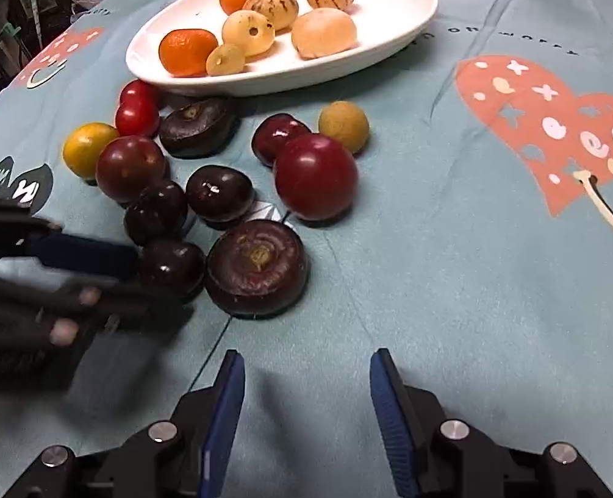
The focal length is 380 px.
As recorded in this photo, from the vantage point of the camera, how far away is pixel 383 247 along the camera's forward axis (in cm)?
16.3

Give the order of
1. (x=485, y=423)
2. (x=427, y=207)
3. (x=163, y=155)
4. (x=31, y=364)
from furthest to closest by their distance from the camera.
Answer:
(x=163, y=155) → (x=427, y=207) → (x=485, y=423) → (x=31, y=364)

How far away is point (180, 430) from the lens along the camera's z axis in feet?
0.248

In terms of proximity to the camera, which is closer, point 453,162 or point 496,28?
point 453,162

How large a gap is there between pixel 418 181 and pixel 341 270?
62 millimetres

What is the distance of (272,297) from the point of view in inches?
5.62

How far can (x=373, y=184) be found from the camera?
182 millimetres

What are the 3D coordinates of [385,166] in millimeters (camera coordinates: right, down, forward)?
(40, -43, 186)

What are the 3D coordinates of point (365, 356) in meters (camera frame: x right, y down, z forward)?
(0.023, 0.042, 0.139)

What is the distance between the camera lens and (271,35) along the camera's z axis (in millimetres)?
236

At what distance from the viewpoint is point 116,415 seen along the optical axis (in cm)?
13.7

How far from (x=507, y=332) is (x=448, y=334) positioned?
0.026 meters

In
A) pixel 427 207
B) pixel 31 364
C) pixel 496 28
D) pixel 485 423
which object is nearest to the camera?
pixel 31 364

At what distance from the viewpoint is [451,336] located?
138 mm

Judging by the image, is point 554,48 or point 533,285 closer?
point 533,285

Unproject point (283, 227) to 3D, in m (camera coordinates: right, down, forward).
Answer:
(-0.010, -0.009, 0.154)

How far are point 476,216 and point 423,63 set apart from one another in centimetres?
12.9

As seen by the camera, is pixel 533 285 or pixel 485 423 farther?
pixel 533 285

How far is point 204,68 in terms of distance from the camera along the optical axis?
0.796 feet

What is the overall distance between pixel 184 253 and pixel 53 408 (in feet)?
0.344

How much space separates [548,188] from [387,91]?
0.368 ft

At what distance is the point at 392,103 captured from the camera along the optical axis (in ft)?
0.683

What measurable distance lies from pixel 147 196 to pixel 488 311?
6.27 inches
